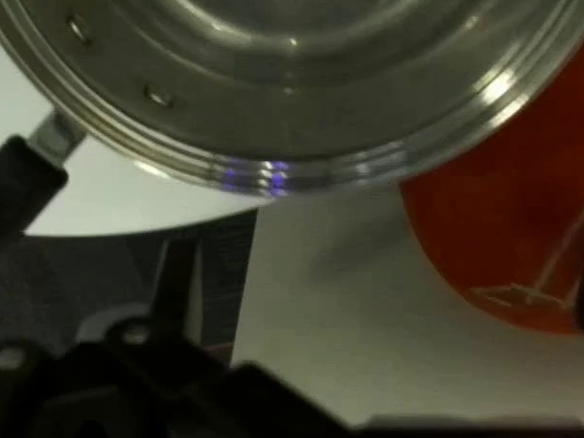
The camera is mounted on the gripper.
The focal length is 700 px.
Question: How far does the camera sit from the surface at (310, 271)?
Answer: 49.0 centimetres

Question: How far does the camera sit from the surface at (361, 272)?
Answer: 45.8 centimetres

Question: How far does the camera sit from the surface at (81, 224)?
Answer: 35.4 centimetres

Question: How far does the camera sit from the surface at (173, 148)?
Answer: 22.4 centimetres

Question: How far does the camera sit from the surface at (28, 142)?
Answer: 22.5 centimetres

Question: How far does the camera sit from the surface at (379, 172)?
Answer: 22.1 centimetres

